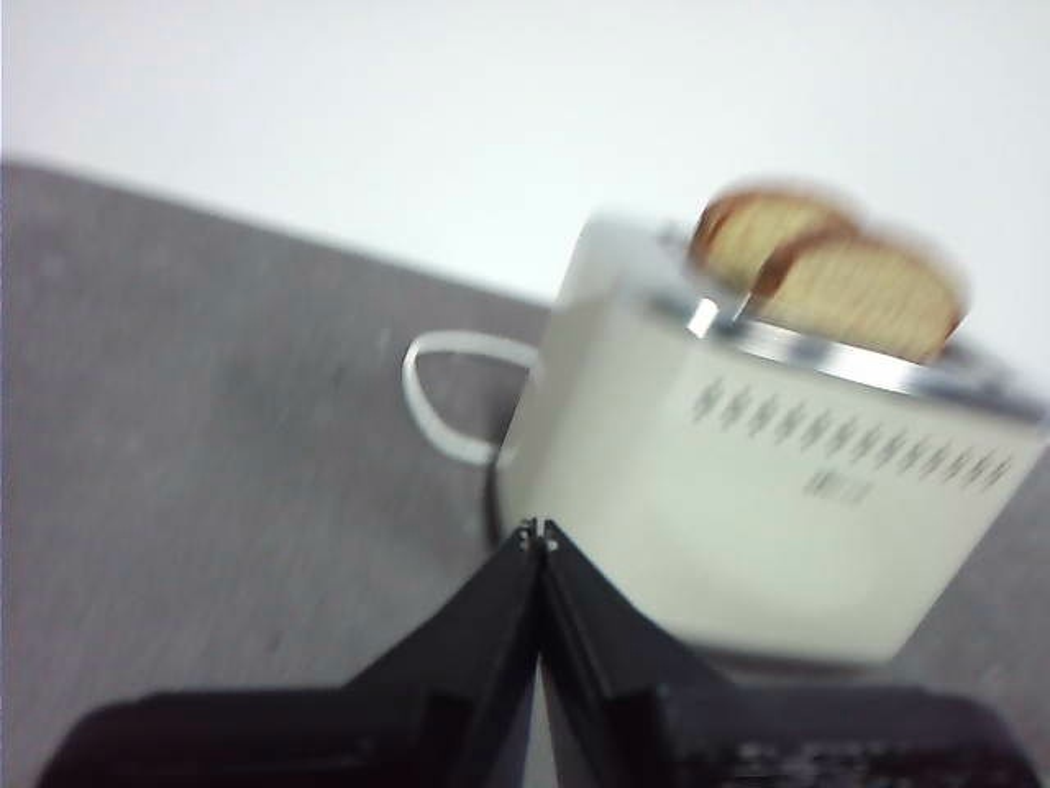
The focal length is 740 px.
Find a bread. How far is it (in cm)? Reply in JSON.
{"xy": [853, 296], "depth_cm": 33.0}
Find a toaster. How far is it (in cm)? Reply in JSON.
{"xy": [771, 511], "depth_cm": 34.3}
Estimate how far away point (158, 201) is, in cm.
71.1
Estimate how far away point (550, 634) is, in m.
0.107
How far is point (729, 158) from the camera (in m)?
0.789
